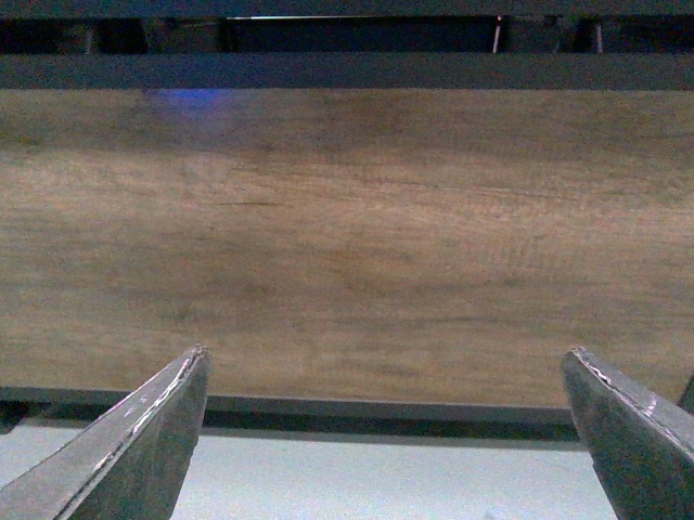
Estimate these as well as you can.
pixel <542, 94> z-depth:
36 centimetres.
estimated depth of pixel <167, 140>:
40 centimetres.
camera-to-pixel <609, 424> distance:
8 centimetres.
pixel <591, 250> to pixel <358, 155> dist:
25 centimetres.
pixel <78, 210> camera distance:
44 centimetres.
